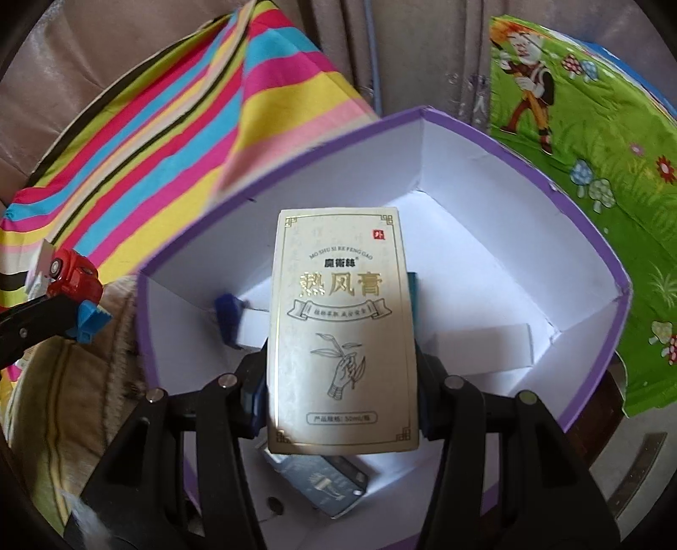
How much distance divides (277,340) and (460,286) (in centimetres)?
20.4

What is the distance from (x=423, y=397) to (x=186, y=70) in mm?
727

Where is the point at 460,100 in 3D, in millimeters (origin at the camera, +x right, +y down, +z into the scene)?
(429, -592, 731)

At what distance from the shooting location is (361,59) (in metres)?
0.502

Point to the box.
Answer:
(593, 237)

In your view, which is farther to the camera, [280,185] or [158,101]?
[158,101]

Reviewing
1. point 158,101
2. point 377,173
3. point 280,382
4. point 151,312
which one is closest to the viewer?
point 280,382

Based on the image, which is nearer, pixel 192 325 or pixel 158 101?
pixel 192 325

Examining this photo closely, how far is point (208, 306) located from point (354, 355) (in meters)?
0.212

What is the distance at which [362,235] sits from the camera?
10.1 cm

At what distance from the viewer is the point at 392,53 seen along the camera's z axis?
54.9cm

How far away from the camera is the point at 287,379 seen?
0.257 feet

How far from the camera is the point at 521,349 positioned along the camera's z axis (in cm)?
16.2

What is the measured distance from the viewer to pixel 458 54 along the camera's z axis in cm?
58.2

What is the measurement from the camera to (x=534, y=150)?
1.117ft

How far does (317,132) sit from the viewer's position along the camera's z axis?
0.201 meters

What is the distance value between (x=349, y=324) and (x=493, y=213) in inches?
8.04

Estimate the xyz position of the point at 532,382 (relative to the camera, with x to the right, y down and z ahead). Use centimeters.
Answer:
(15.8, 9.8, 15.6)
